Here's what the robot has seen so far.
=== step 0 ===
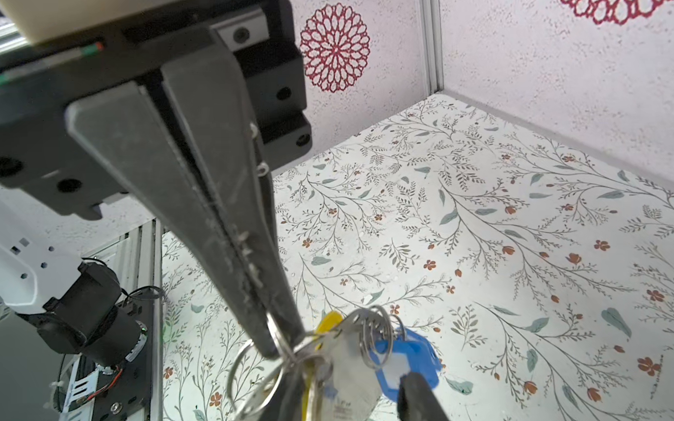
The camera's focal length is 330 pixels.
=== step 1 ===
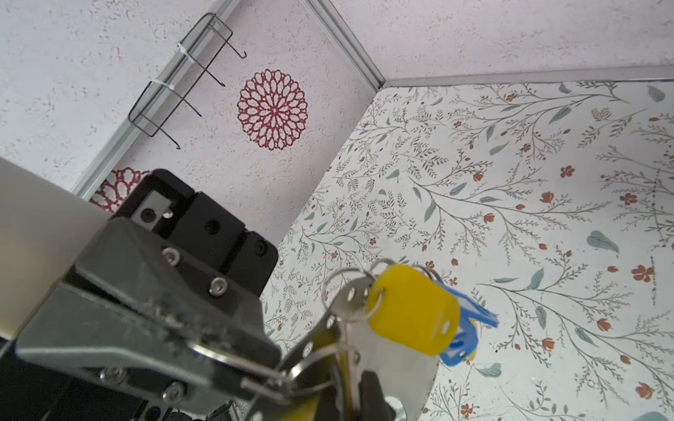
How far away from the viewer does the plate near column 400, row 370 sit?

It's 4.3 in away.

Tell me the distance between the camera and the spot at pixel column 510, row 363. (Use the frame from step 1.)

Approximately 13.7 in.

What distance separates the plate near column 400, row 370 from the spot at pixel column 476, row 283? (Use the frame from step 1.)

Best guess: 13.7 in.

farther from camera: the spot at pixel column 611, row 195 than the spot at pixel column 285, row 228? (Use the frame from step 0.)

No

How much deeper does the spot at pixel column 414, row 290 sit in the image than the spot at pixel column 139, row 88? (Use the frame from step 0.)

Approximately 13.4 in.

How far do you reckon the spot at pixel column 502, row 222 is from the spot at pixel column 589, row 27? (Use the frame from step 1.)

I'd say 11.0 in.

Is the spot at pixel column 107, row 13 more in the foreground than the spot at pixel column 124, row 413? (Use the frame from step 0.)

Yes

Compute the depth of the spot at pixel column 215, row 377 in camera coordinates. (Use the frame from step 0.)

Somewhere near 16.9 in.

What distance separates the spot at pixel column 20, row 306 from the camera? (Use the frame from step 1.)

Looks like 4.8 in.

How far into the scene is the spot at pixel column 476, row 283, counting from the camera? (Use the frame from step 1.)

Roughly 16.4 in from the viewpoint.

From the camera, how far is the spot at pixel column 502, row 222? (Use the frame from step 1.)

It's roughly 17.0 in from the lens.

